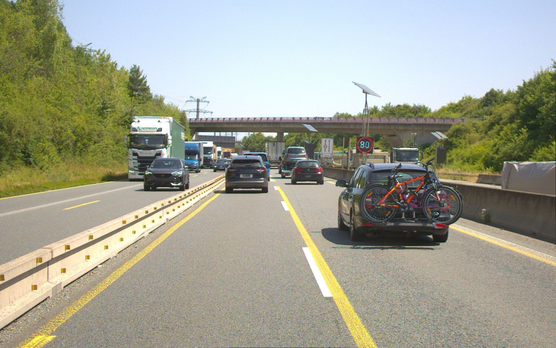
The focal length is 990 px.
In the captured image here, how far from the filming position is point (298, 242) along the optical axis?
700 inches

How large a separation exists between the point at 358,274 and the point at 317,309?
3.08m

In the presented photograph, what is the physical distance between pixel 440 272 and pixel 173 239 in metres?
6.21

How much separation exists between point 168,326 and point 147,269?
4.45 metres

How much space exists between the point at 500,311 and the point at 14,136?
4016 centimetres

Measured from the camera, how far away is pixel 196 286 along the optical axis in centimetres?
1158

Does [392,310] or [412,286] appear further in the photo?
[412,286]

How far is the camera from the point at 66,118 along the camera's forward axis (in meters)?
67.1

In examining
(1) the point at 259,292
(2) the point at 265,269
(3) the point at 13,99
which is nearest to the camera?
(1) the point at 259,292

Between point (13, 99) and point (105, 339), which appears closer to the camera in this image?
point (105, 339)

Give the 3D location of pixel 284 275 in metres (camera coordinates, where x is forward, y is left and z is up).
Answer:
(12.83, -0.11, -1.34)

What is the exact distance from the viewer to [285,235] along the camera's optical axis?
19.1 metres

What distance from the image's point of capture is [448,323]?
30.5 feet

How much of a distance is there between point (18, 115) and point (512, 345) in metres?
42.6

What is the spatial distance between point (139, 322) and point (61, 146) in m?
56.1

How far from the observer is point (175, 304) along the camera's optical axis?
33.5 ft

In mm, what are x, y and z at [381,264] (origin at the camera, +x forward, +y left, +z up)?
(14180, -1510, -1340)

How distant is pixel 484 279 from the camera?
12436 mm

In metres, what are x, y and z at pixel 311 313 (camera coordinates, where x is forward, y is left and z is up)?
(9.72, -0.34, -1.39)

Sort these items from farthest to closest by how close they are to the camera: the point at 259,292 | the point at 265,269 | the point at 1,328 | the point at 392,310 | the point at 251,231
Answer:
1. the point at 251,231
2. the point at 265,269
3. the point at 259,292
4. the point at 392,310
5. the point at 1,328

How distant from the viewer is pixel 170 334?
8.51m

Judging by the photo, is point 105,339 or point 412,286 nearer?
point 105,339

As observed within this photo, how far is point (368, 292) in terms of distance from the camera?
445 inches
